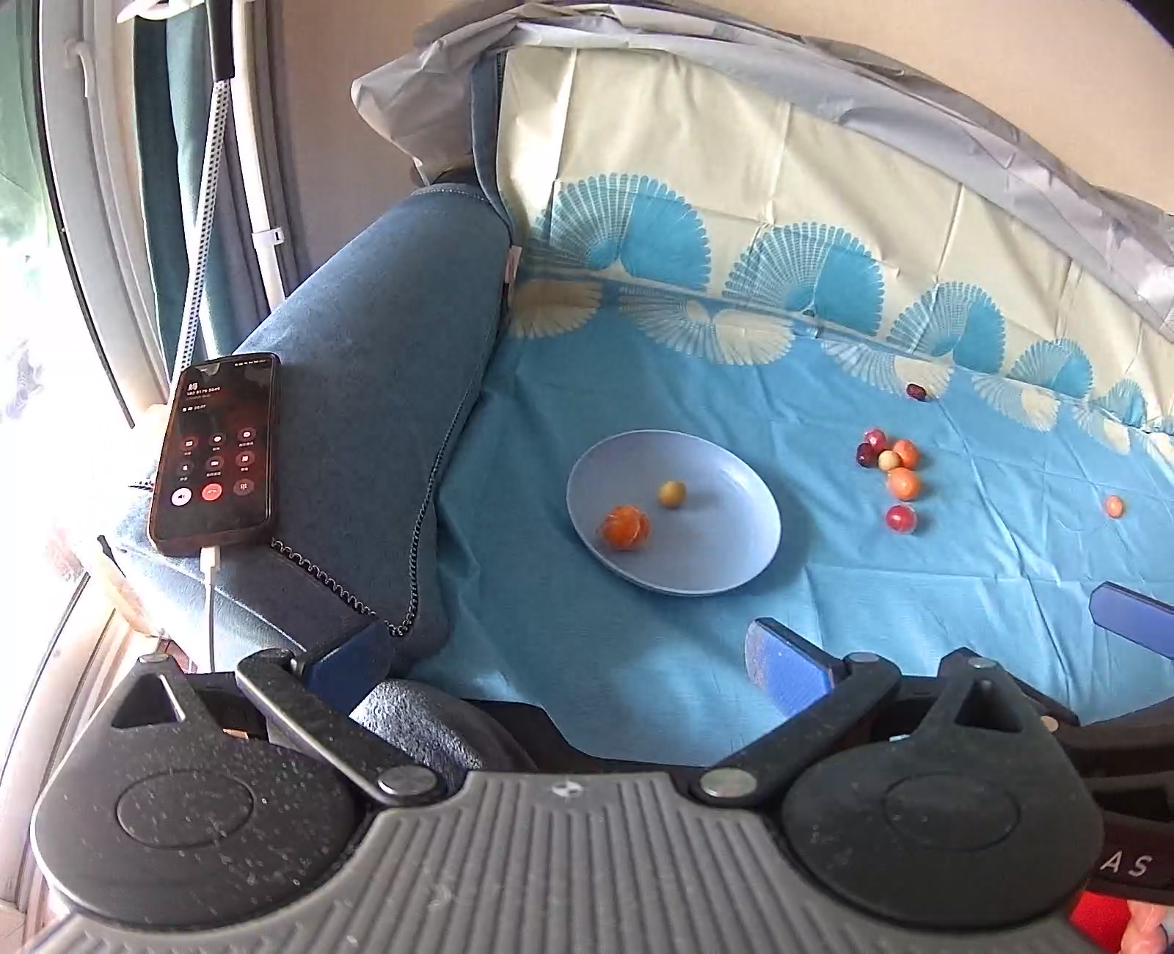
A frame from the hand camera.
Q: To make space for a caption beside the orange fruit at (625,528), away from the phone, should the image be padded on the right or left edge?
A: right
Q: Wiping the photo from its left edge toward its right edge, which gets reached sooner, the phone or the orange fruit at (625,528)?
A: the phone
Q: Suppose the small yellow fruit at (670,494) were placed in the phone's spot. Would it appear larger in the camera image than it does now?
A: yes
